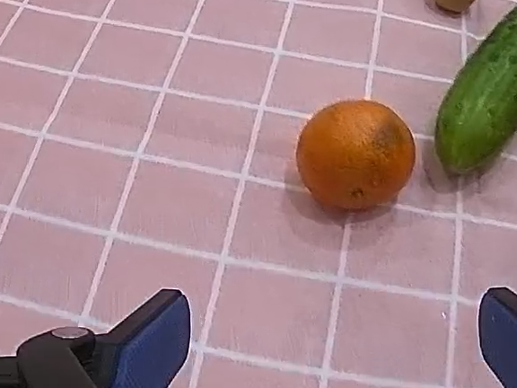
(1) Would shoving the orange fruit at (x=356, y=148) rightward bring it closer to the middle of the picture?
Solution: no
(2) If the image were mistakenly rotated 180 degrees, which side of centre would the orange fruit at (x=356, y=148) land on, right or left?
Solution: left
